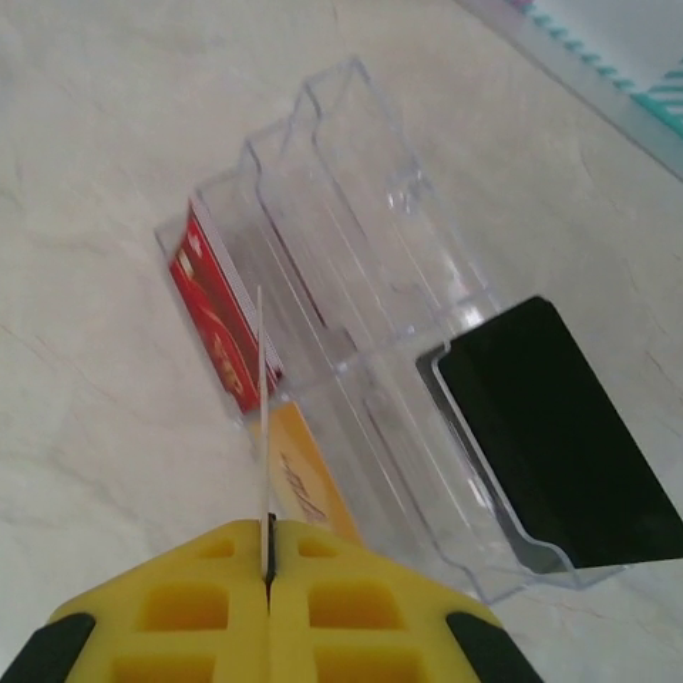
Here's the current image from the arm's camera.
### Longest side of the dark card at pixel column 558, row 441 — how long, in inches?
3.4

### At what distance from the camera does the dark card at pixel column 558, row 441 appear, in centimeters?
17.9

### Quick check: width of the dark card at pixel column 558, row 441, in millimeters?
52

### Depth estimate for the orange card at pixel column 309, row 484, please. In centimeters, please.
23.2

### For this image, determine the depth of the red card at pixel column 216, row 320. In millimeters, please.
256

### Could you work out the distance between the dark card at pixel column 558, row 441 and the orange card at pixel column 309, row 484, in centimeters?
9.6

